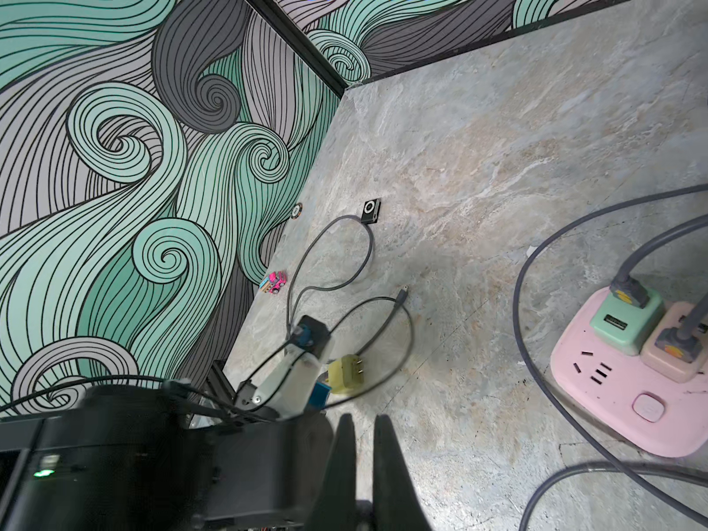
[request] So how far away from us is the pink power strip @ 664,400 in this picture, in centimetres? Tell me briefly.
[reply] 20.4 centimeters.
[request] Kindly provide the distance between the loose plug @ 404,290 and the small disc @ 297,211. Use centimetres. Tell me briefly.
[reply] Roughly 38.3 centimeters.
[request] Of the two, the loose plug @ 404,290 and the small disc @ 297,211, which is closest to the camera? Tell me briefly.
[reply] The loose plug is nearer the lens.
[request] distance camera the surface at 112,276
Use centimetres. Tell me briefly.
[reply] It's roughly 57.6 centimeters from the lens.
